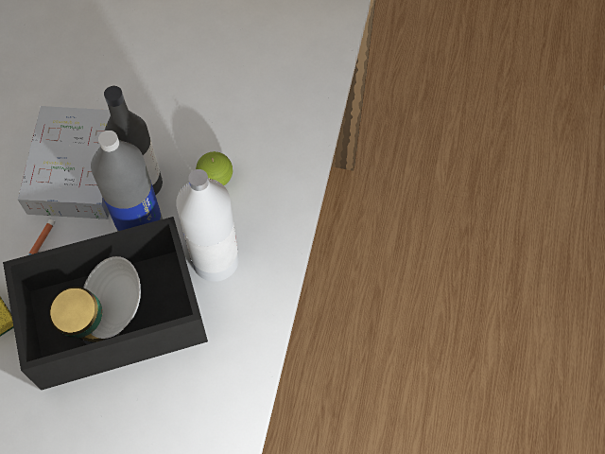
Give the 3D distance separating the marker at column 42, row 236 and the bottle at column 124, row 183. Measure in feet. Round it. 1
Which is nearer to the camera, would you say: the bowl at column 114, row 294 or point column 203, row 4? bowl at column 114, row 294
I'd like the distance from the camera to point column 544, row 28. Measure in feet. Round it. 9
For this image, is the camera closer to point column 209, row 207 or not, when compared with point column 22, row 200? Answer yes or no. Yes
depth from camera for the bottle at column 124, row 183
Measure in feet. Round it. 4
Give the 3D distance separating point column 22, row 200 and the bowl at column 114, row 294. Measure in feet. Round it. 1
